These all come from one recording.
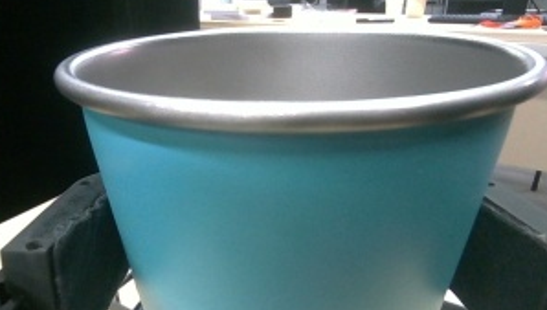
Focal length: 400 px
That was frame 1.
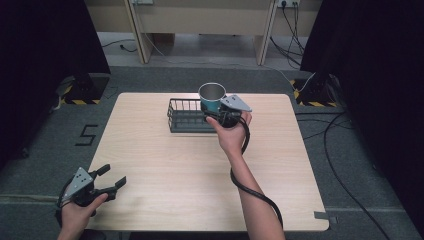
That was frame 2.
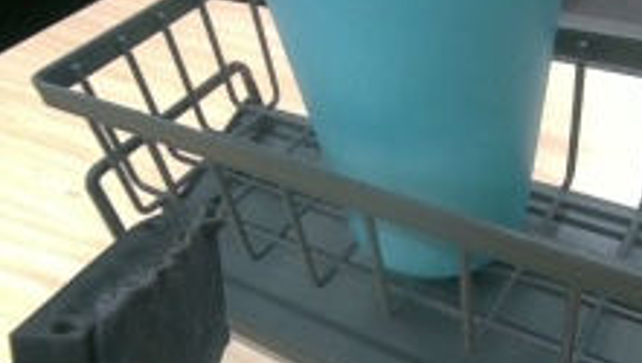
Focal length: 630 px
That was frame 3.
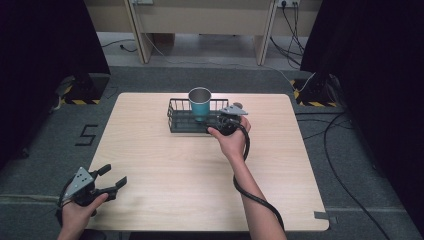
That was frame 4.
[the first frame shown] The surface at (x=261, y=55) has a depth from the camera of 13 cm.
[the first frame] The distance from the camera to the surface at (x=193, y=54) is 12 cm.
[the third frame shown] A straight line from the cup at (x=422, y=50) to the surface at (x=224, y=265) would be 15 cm long.
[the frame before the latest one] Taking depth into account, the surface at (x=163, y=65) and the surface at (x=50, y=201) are 13 cm apart.
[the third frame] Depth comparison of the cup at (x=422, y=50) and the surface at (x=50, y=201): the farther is the surface at (x=50, y=201).
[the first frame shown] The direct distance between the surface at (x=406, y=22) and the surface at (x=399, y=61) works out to 150 cm.
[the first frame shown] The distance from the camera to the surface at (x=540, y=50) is 118 cm.
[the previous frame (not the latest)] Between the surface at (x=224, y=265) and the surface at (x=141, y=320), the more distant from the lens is the surface at (x=224, y=265).
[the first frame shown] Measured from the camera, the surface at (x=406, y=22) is 147 cm away.
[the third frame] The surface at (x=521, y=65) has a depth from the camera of 14 cm.
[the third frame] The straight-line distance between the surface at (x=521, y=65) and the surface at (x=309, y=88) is 5 cm.
